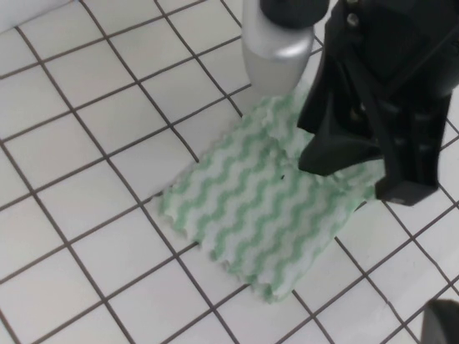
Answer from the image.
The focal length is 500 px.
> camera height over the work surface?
0.301 meters
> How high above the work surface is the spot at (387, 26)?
0.157 meters
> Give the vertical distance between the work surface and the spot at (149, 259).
0.000 meters
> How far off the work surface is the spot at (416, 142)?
0.128 meters
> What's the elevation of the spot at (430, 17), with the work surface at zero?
0.171 meters
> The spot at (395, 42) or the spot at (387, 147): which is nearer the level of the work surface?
The spot at (387, 147)
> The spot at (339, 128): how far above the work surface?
0.110 meters
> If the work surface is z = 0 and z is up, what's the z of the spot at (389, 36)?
0.154 meters
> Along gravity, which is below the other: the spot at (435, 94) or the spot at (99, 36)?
The spot at (99, 36)
